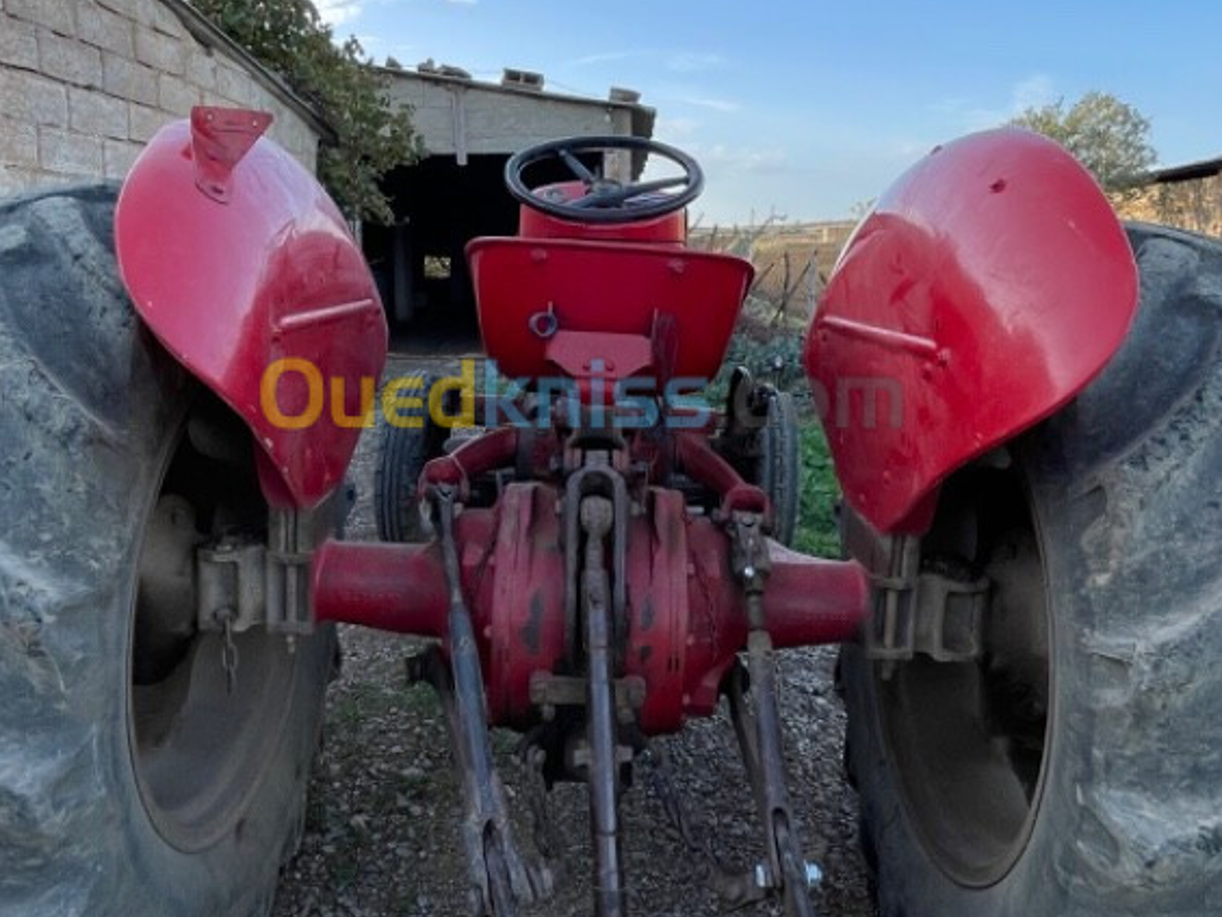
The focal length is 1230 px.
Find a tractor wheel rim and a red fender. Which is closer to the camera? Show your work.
Tractor wheel rim: pixel (193, 666), depth: about 223.9 cm
Red fender: pixel (963, 315), depth: about 166.6 cm
Comparison: 166.6 < 223.9
Answer: red fender
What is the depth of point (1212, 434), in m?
1.494
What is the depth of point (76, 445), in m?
1.522
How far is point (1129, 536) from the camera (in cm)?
150.5
